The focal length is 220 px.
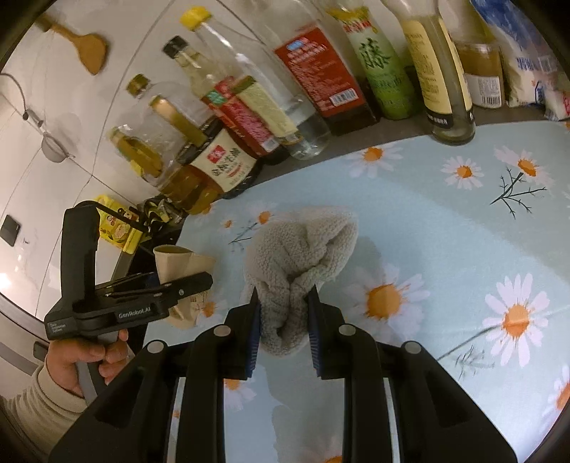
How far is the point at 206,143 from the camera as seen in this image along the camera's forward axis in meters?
0.274

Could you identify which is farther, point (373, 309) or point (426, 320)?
point (373, 309)

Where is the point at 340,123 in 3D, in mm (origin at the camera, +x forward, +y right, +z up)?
(245, 73, 144)

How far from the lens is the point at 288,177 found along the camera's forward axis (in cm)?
28.6

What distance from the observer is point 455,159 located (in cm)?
14.7

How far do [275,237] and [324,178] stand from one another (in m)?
0.153

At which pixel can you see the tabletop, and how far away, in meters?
(445, 242), 0.129 meters

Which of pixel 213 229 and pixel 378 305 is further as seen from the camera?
pixel 213 229

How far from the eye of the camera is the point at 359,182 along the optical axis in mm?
207

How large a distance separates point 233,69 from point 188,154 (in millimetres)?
145

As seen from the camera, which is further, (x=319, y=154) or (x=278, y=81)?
(x=319, y=154)

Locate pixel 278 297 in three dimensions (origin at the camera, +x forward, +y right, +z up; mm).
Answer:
(107, -2, -31)

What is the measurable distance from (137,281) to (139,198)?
0.617m

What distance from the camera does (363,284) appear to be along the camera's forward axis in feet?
0.515

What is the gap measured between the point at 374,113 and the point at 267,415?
34.4cm

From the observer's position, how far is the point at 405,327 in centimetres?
12.1

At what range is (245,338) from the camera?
0.247ft

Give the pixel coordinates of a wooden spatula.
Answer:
(86,50)

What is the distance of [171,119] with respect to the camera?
0.755 ft
